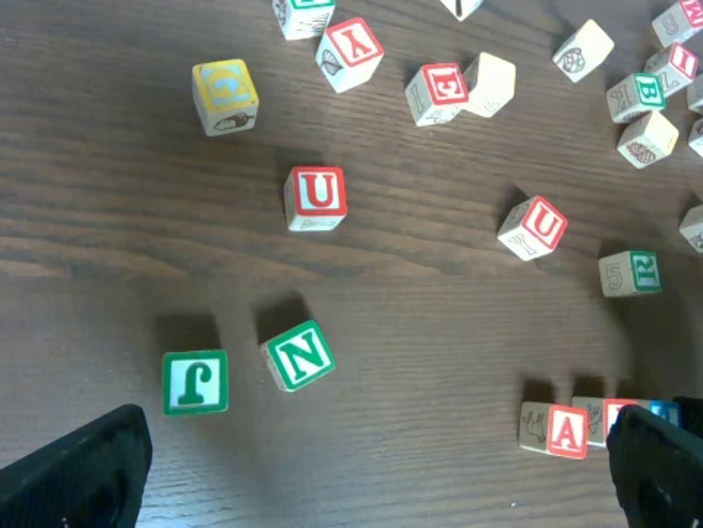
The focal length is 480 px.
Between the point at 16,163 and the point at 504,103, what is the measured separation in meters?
0.310

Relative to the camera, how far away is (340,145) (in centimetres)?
32.2

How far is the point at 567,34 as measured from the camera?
0.411 metres

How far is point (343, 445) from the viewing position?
0.921 feet

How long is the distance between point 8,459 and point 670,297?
0.459 meters

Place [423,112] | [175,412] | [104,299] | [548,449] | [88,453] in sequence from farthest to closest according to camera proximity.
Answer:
[423,112], [548,449], [104,299], [175,412], [88,453]

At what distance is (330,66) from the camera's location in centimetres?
31.7

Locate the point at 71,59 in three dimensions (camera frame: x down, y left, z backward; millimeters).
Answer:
(-119, 163, -284)

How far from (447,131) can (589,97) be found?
0.502 feet

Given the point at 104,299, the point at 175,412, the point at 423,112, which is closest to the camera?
the point at 175,412

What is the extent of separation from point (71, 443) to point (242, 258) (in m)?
0.211

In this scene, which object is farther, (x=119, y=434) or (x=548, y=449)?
(x=548, y=449)

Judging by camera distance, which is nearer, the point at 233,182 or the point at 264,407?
the point at 264,407

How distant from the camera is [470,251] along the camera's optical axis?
334 mm

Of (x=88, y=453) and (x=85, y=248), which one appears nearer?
(x=88, y=453)

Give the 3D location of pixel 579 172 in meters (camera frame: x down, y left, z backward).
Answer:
(-0.075, -0.187, -0.380)

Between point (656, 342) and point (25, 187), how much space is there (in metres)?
0.444

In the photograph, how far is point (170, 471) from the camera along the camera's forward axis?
252mm

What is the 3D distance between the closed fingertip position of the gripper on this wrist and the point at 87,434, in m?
0.050

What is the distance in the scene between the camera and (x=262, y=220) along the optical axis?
296 millimetres

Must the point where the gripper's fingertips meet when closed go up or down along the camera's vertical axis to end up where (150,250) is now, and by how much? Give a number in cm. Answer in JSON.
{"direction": "up", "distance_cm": 4.2}

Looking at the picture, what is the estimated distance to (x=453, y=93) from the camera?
1.054 feet

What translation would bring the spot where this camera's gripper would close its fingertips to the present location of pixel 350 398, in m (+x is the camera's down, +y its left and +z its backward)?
(0.047, 0.004, -0.192)

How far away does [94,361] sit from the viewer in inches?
9.99

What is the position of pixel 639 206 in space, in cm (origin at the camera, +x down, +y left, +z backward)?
(-4.9, -24.6, -39.2)

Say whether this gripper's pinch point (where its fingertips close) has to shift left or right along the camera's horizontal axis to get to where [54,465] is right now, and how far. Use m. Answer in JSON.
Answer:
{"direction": "left", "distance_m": 0.049}

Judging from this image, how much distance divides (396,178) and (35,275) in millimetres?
219
